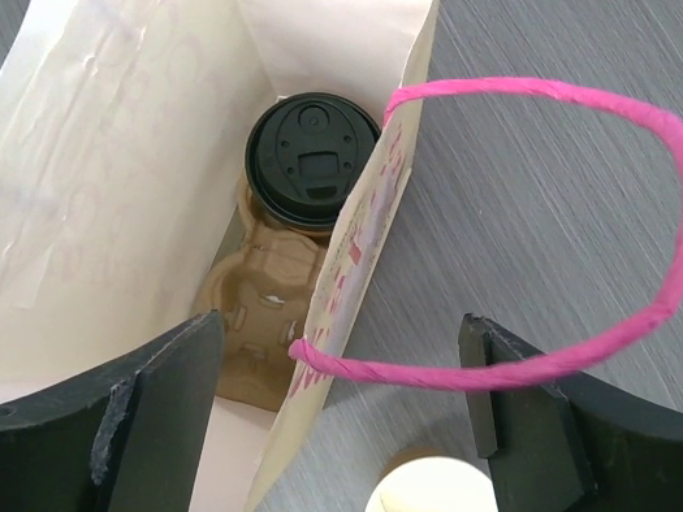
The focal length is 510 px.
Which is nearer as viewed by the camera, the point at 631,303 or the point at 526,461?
the point at 526,461

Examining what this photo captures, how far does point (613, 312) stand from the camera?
0.403 metres

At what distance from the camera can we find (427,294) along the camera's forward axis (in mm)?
410

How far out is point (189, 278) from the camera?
0.372 meters

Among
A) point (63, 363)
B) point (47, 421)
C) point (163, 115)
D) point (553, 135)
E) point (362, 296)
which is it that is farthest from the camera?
point (553, 135)

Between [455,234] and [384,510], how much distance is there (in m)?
0.220

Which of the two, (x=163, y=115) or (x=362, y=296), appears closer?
(x=163, y=115)

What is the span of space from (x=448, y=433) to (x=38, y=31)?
358 millimetres

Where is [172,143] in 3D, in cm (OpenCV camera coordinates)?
(-9.2, -6.1, 28.0)

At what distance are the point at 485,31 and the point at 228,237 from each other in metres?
0.285

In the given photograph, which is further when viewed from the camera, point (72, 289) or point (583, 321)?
point (583, 321)

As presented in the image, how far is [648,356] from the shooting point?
1.303 ft

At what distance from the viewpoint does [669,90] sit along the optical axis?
0.431m

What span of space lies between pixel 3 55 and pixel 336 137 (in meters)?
0.342

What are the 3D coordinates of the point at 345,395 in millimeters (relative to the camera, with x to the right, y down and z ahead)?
(3, 110, 399)

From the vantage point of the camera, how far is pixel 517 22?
0.444 metres

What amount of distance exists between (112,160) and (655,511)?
0.236 metres

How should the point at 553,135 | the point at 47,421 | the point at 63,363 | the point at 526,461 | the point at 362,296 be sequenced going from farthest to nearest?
the point at 553,135
the point at 362,296
the point at 63,363
the point at 526,461
the point at 47,421

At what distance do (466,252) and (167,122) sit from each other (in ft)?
0.825

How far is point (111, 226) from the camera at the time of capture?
24.6 cm

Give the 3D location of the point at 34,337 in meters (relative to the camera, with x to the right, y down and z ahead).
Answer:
(-0.122, 0.033, 0.204)

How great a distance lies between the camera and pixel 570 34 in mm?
441

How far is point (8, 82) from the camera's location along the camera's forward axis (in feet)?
0.570
